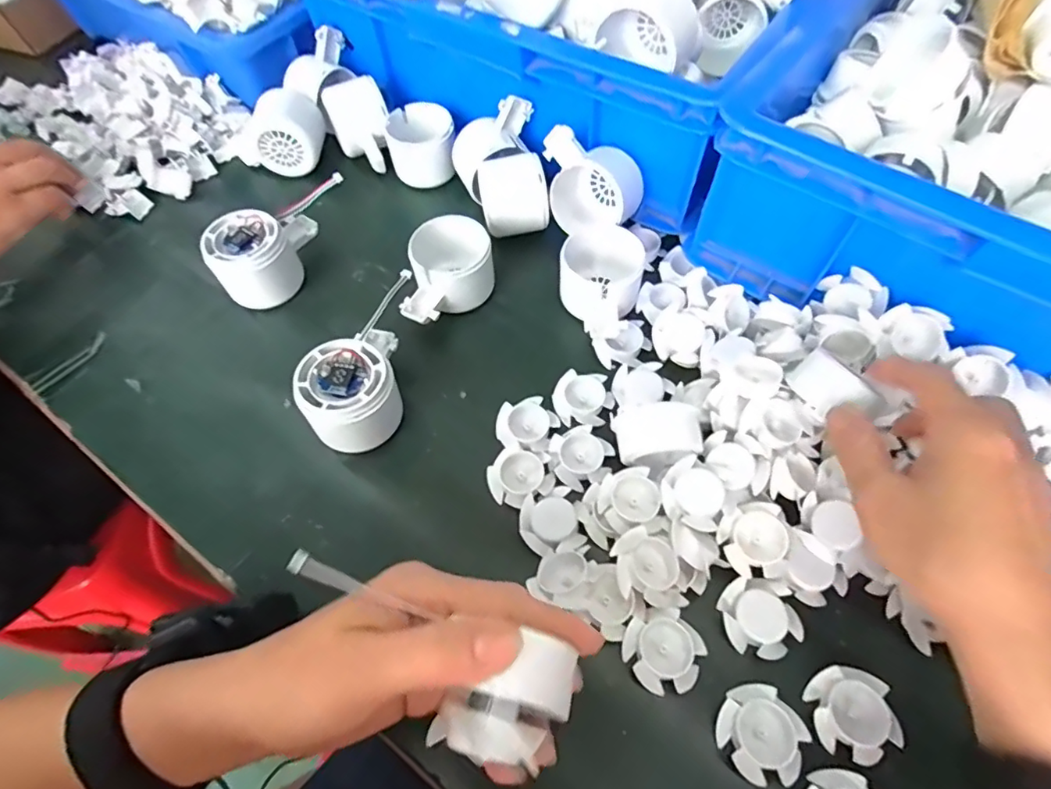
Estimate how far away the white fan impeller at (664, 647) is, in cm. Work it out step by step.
Edge pixels: (663, 610), (663, 696)
True size ≈ 4.5 cm
Size in pixels = 696 - 610 = 86 px
Focal length ≈ 540 px
Depth = focal length · true size / size in pixels = 540 · 4.5 / 86 = 28.3 cm
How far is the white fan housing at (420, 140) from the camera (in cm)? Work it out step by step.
Edge pixels: (420, 102), (420, 189)
True size ≈ 7.7 cm
Size in pixels = 189 - 102 = 87 px
Depth = focal length · true size / size in pixels = 540 · 7.7 / 87 = 47.8 cm
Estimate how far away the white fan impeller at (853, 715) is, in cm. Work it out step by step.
Edge pixels: (830, 665), (872, 766)
True size ≈ 5.4 cm
Size in pixels = √((872 - 830)² + (766 - 665)²) = 109 px
Depth = focal length · true size / size in pixels = 540 · 5.4 / 109 = 26.8 cm
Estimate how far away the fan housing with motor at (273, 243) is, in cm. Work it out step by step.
Edge pixels: (201, 236), (342, 182)
True size ≈ 11.8 cm
Size in pixels = √((342 - 201)² + (236 - 182)²) = 151 px
Depth = focal length · true size / size in pixels = 540 · 11.8 / 151 = 42.2 cm
